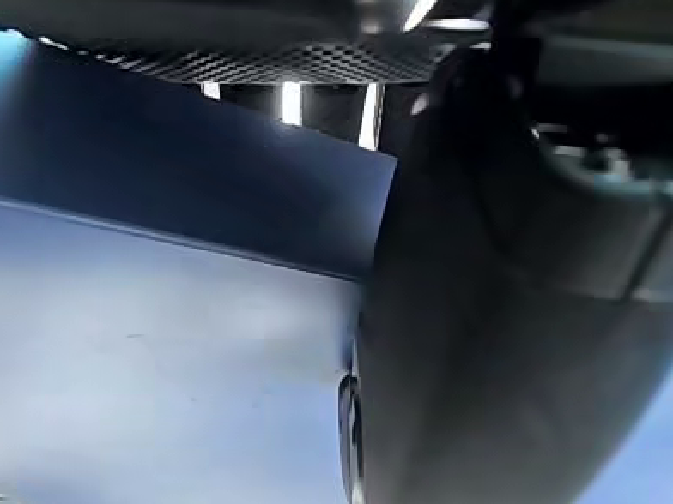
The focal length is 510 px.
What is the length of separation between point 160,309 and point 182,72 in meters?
0.04

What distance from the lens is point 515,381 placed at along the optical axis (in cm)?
5.6

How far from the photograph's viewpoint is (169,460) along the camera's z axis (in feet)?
0.46

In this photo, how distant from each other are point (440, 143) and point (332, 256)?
30mm

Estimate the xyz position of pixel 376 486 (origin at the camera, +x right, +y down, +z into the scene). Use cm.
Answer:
(0.6, 3.4, 7.7)

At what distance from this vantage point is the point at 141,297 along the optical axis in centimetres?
8.6

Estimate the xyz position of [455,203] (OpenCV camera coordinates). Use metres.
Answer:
(0.012, -0.005, 0.054)

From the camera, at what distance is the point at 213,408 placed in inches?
4.51

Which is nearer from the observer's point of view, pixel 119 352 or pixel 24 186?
pixel 24 186

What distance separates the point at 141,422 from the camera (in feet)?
0.41

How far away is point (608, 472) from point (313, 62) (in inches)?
4.74

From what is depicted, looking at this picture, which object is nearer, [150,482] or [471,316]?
[471,316]

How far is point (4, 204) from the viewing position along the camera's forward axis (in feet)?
0.24

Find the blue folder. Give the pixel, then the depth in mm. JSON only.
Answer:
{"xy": [60, 342], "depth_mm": 101}

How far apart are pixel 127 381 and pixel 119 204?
5.0 centimetres

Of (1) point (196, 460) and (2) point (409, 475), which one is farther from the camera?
(1) point (196, 460)

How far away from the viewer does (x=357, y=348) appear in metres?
0.08

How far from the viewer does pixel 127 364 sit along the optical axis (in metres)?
0.10
